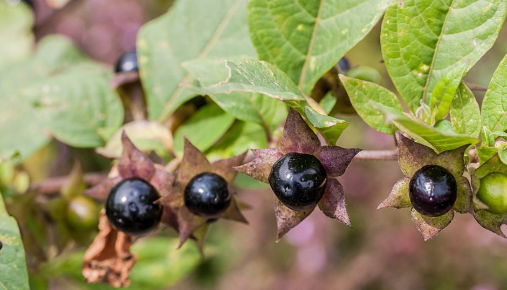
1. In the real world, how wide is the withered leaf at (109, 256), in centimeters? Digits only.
1.5
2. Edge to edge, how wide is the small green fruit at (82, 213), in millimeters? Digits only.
11
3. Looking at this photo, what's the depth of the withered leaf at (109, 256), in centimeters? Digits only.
20.6
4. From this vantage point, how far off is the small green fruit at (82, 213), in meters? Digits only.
0.225
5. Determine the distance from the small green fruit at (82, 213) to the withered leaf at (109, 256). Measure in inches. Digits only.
1.0
